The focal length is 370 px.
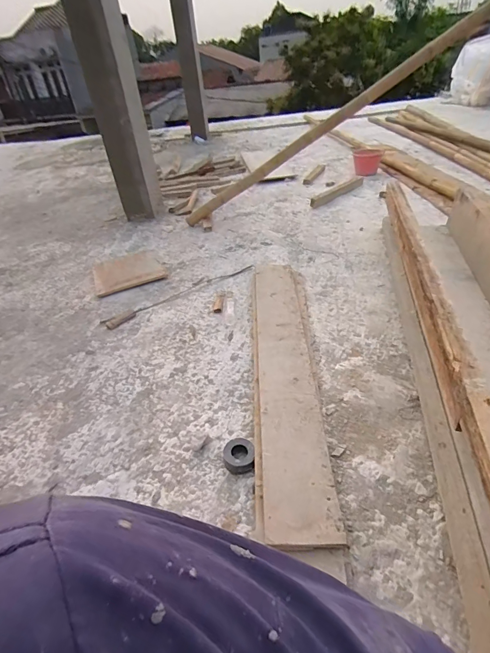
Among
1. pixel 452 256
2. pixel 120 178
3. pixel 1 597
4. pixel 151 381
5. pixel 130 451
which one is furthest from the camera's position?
pixel 120 178

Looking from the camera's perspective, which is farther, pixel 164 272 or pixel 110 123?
pixel 110 123

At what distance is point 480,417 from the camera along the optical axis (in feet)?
2.171

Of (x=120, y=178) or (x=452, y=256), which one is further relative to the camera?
(x=120, y=178)

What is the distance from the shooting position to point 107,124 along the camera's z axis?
207.6 centimetres

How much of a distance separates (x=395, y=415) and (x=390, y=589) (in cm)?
43.4

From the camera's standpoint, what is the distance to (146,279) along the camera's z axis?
1.777m

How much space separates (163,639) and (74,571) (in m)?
0.031

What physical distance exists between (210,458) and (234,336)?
50.6 centimetres

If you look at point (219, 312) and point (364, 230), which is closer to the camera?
point (219, 312)

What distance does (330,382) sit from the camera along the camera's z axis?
1.161 m

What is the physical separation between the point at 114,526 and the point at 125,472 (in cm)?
94.3

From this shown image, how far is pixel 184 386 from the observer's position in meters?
1.204

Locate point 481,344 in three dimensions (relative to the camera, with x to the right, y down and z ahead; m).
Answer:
(0.726, 0.056, 1.146)

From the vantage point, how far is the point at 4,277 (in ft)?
6.274

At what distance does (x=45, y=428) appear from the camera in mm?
1099

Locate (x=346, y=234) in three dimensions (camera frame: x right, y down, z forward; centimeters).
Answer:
(52.5, -47.6, 192.9)

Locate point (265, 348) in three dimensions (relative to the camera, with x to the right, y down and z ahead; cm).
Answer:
(6.9, 7.4, 125.5)

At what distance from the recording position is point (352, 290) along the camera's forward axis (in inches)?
61.15

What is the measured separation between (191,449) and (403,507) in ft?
1.743

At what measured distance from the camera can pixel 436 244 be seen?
5.719ft

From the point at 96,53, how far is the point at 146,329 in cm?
153.3

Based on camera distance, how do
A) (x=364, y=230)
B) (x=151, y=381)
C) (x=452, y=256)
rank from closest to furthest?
(x=151, y=381) → (x=452, y=256) → (x=364, y=230)
